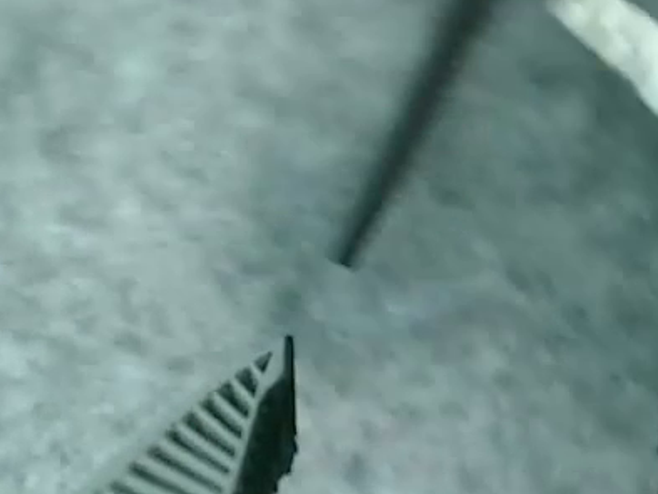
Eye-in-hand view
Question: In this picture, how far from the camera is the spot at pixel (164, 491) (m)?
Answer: 0.092 m.

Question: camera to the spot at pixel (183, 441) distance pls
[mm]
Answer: 99 mm.

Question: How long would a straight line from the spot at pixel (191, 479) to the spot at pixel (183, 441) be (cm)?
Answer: 0.7 cm.

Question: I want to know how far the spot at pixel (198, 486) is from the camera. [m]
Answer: 0.092 m.

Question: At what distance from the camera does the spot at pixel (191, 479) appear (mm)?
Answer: 93 mm.

